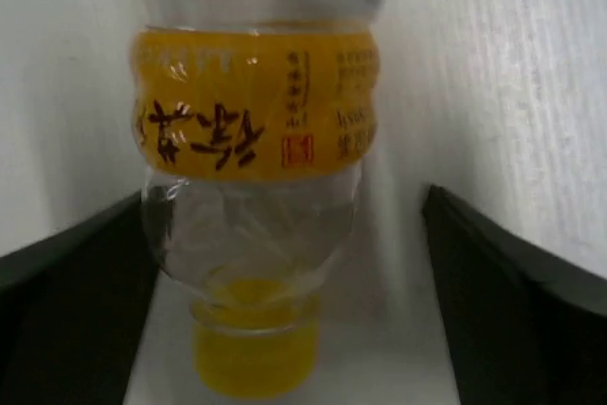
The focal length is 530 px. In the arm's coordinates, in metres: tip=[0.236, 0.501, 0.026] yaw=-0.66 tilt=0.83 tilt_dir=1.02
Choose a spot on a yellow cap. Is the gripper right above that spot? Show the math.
Yellow cap: at (254, 341)
Going straight down, the gripper lands at: (297, 199)
Error right in the picture ~ -0.008 m
Error up in the picture ~ -0.034 m
Picture right, in the arm's axes = (cos(yaw), sin(yaw)) = (cos(-0.66), sin(-0.66)) = (0.790, -0.613)
Picture up, in the arm's axes = (-sin(yaw), cos(yaw)) = (0.613, 0.790)
Move = error right * picture right + error up * picture up = -0.008 * (0.790, -0.613) + (-0.034) * (0.613, 0.790) = (-0.027, -0.022) m
Target = tip + move = (0.236, 0.501) + (-0.027, -0.022) = (0.209, 0.479) m
Distance to move = sqrt((-0.027)**2 + (-0.022)**2) = 0.035 m
Lined up (within 0.02 m)? 0.035 >= 0.02, so no
